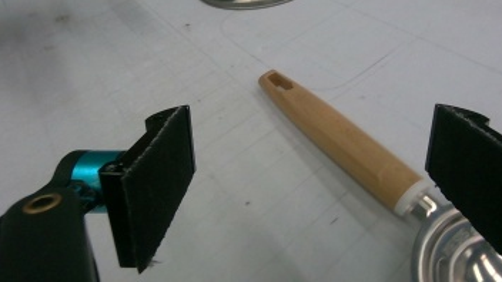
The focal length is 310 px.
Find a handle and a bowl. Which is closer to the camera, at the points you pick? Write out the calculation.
Handle: at (340, 140), depth: about 15.9 cm
Bowl: at (468, 254), depth: about 11.6 cm
Compare the depths: 11.6 < 15.9
Answer: bowl
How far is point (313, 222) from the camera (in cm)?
15.1
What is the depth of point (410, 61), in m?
0.215
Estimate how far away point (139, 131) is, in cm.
20.1
